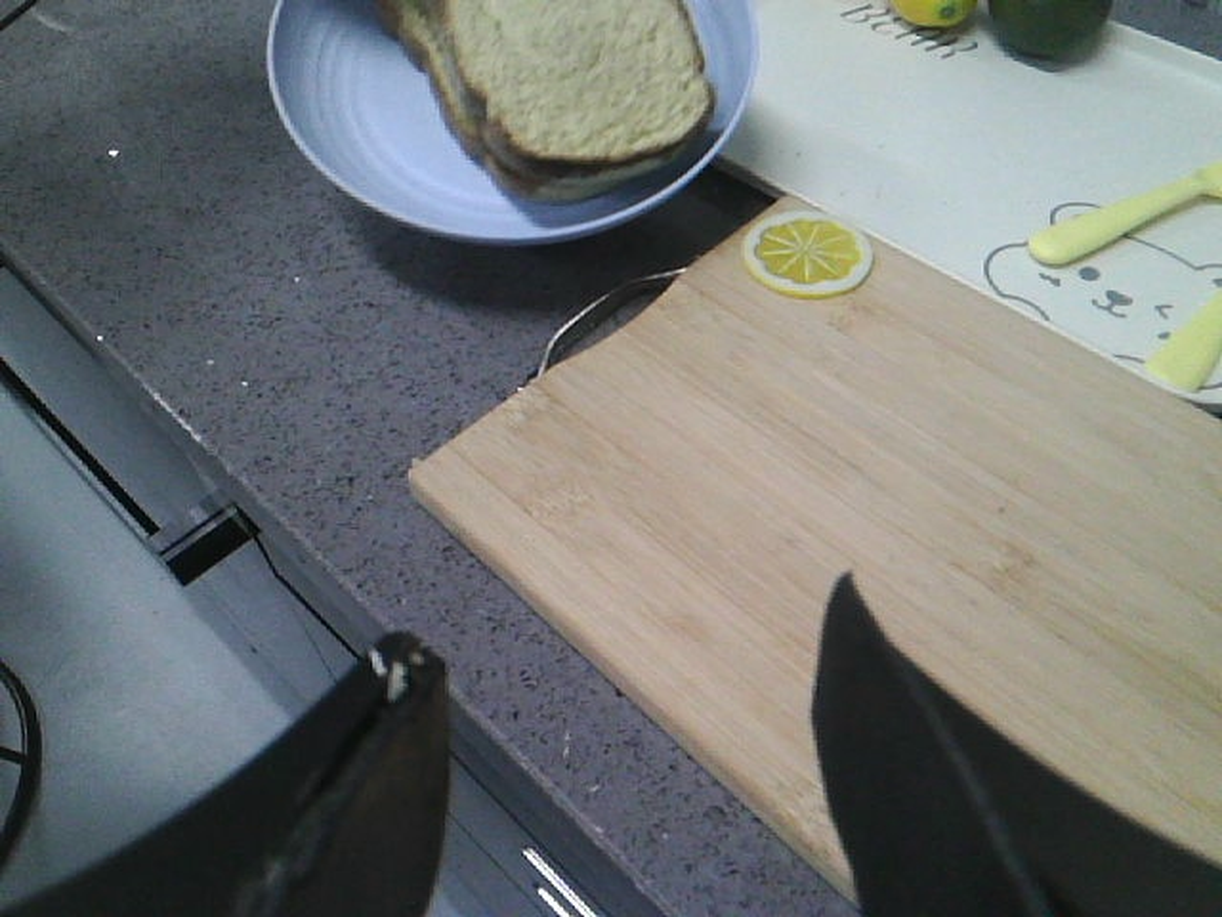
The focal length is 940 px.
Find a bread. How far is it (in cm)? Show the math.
Pixel: (569, 96)
Edge pixels: (440, 100), (713, 100)
Apparent span = 713 − 440 = 273 px
Actual span ≈ 12.9 cm
Depth = focal length × actual span / apparent span = 940 × 12.9 / 273 = 44.4 cm
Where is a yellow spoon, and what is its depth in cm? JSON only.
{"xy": [1062, 243], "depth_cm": 44.5}
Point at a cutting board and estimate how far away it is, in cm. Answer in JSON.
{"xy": [676, 491], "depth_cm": 34.9}
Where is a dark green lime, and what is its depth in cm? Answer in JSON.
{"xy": [1058, 29], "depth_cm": 53.3}
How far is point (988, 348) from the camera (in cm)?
39.3
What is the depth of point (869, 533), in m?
0.337
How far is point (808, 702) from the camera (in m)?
0.297
